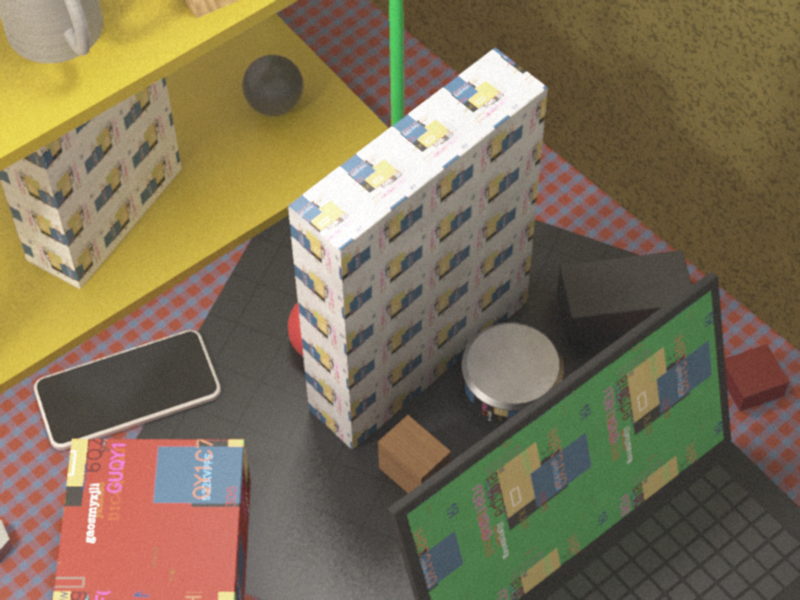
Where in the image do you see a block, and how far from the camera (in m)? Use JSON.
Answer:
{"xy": [755, 377], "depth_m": 1.500}

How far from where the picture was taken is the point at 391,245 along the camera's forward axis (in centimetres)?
129.9

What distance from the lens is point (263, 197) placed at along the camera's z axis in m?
1.617

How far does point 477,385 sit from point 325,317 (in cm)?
19.1

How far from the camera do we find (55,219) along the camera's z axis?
4.858 feet

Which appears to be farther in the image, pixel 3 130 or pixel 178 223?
pixel 178 223

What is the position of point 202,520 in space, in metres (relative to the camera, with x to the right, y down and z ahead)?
(-0.151, 0.169, 1.377)

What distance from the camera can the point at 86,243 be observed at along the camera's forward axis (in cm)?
153.6

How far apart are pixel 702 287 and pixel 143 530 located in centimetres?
46.2

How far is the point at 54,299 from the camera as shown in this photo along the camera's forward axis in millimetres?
1559

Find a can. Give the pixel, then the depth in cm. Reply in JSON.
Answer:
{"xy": [509, 369], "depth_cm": 149.3}

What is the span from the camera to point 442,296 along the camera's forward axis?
1.425 m

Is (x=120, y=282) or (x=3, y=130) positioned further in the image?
(x=120, y=282)

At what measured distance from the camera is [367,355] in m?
1.391

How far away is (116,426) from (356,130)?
1.196ft

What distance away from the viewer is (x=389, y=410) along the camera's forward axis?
149.6 cm

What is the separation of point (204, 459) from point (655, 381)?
355 mm

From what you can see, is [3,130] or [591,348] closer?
[3,130]

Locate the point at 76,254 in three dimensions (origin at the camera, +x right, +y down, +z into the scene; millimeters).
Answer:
(-275, -39, 1529)
